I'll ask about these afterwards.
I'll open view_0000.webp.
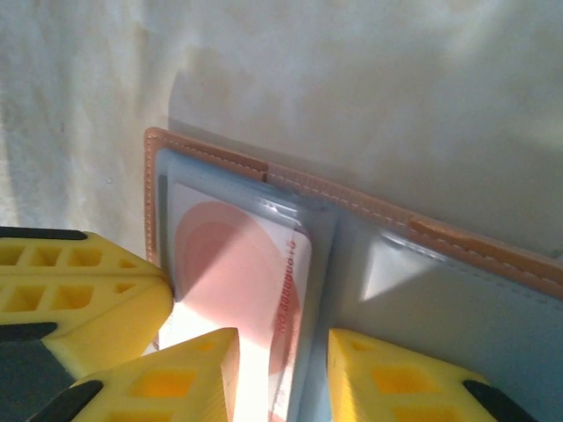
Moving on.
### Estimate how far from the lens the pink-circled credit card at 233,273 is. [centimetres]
10.7 cm

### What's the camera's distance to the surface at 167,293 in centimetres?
12.3 cm

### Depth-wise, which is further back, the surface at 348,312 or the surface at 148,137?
The surface at 148,137

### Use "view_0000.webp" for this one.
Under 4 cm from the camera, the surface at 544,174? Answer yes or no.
No

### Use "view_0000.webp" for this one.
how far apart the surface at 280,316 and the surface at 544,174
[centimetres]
7.0 cm

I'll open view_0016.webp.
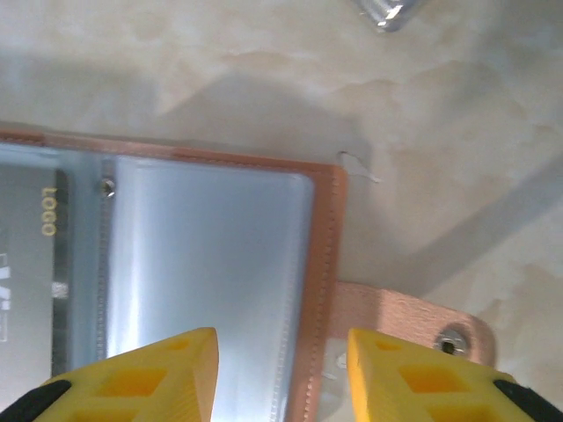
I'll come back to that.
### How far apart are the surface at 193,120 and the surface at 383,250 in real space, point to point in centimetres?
8.0 cm

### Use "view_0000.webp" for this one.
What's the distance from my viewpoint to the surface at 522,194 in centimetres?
6.3 cm

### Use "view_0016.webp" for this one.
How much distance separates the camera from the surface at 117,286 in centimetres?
11.3 cm

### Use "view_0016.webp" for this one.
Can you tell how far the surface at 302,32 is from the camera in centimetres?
11.3 cm

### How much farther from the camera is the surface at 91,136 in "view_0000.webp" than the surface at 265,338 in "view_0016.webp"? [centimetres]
5.1 cm

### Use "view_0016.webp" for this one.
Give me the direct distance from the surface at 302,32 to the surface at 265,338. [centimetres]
10.5 cm

